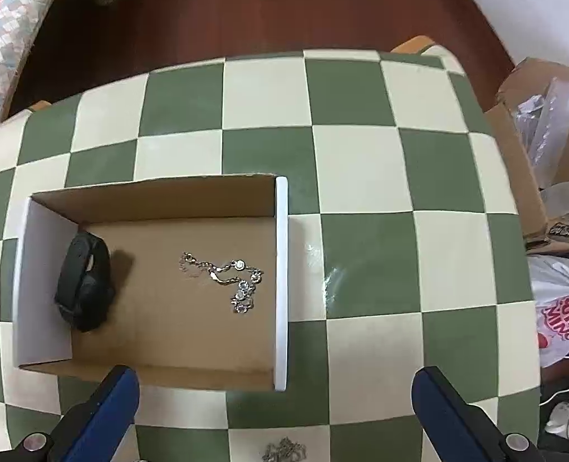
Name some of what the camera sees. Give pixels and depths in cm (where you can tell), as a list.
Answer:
- checkered table (361, 162): 27.7 cm
- silver bracelet (230, 279)
- cardboard box (281, 284): 17.9 cm
- black watch (84, 283): 20.7 cm
- small bunched chain (283, 454)

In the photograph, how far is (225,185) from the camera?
0.676 feet

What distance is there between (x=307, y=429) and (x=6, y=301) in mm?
294

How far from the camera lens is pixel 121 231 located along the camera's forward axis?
10.13 inches

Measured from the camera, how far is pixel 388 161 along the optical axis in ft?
0.913

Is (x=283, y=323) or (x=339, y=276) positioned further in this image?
(x=339, y=276)

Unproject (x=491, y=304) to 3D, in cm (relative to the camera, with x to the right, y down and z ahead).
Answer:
(17.7, 5.7, 24.9)

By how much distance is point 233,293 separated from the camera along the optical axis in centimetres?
24.7

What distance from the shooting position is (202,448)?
216 millimetres

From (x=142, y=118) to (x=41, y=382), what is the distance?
0.838ft

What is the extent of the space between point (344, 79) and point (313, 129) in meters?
0.067

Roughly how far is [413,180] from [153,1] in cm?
113.7

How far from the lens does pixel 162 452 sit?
0.214 m

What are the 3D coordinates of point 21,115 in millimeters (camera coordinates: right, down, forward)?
(-366, -178, 362)

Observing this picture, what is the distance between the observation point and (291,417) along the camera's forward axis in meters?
0.225

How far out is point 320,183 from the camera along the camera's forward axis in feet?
0.892

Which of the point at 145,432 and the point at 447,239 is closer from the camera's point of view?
the point at 145,432

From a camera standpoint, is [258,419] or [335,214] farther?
[335,214]
